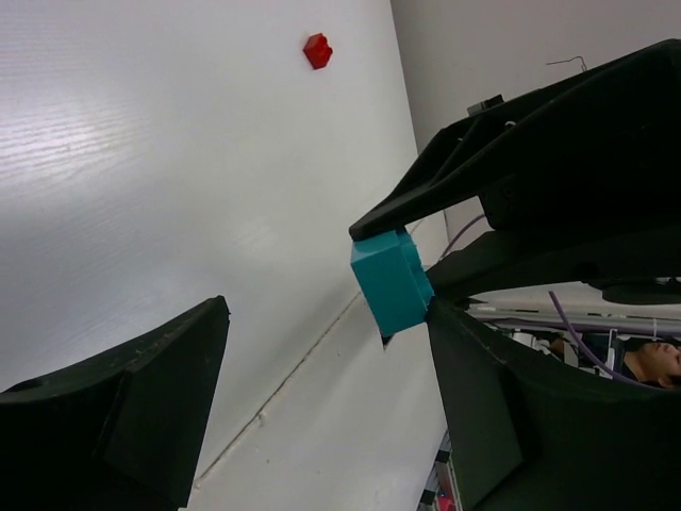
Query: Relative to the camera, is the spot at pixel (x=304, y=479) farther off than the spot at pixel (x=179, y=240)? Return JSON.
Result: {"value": true}
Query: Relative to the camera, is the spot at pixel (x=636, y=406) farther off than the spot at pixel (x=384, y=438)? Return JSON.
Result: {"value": false}
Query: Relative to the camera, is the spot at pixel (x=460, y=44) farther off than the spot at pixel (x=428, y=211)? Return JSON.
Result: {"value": true}
